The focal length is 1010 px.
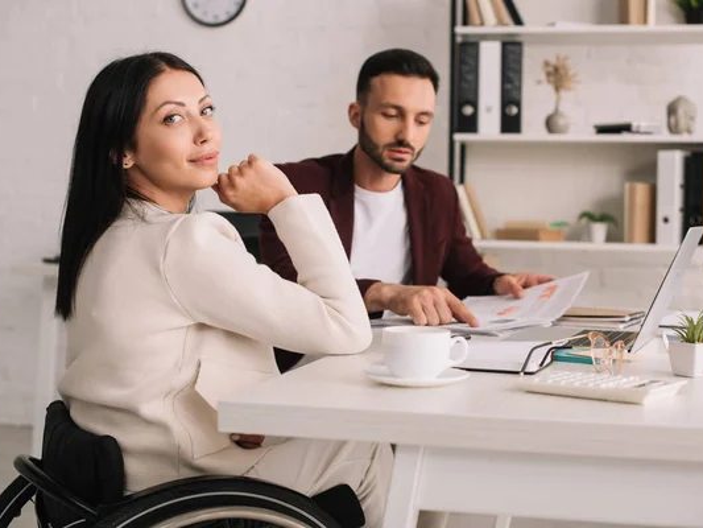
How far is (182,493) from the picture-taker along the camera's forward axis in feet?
3.47

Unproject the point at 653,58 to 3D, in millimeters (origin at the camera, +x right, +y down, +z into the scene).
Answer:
(1126, -764, 3750)

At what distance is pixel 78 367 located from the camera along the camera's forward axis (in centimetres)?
131

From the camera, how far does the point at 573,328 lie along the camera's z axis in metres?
1.78

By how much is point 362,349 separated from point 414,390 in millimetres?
246

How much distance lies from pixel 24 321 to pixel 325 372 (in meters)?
3.25

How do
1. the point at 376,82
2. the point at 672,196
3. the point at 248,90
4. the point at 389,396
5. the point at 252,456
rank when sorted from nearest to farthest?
the point at 389,396, the point at 252,456, the point at 376,82, the point at 672,196, the point at 248,90

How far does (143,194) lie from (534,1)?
2.67 meters

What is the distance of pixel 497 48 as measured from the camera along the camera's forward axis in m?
3.47

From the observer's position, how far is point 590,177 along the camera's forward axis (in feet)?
12.5

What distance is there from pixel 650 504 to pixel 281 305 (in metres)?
0.51

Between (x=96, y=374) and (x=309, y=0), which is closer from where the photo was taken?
(x=96, y=374)

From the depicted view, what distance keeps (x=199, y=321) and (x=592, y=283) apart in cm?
277

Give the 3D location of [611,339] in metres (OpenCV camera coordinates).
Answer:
(0.41, 0.12, 1.59)

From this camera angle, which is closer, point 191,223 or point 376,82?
point 191,223

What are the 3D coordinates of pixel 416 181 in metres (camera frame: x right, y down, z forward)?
(0.17, -0.21, 2.57)

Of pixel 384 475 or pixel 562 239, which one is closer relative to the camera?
pixel 384 475

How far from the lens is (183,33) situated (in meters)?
4.07

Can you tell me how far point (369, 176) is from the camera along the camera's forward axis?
8.27ft

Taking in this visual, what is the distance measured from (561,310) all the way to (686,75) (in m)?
2.24

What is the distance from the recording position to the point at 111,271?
4.16ft

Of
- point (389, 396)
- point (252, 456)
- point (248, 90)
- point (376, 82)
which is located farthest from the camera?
point (248, 90)

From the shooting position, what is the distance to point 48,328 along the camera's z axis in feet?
11.9
